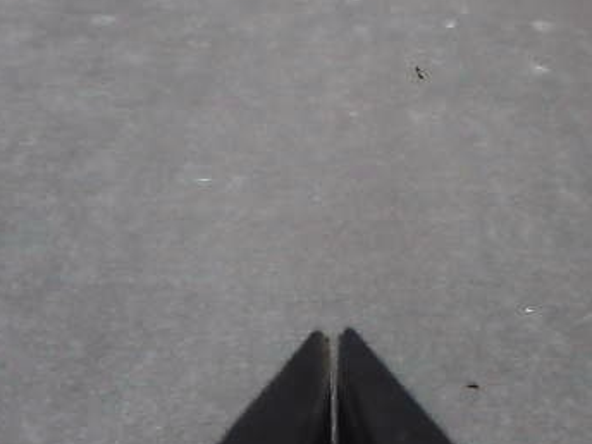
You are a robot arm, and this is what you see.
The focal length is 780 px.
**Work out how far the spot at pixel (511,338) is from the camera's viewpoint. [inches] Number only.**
11.5

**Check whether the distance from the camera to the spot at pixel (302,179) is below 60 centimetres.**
yep

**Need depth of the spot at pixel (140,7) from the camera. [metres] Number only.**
0.551

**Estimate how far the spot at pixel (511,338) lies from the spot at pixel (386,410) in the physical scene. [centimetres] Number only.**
20.9

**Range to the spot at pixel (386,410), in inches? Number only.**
3.8

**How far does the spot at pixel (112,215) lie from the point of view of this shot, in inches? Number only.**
13.9

